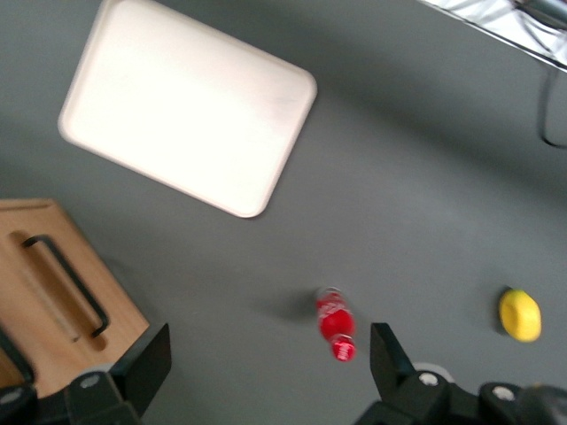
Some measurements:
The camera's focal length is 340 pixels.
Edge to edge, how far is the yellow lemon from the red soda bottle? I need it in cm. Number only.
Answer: 28
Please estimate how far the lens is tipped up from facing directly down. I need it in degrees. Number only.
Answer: 5
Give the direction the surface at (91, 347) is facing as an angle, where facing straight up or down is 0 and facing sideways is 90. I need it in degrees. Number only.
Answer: 89
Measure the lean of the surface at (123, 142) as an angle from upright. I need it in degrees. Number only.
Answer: 89
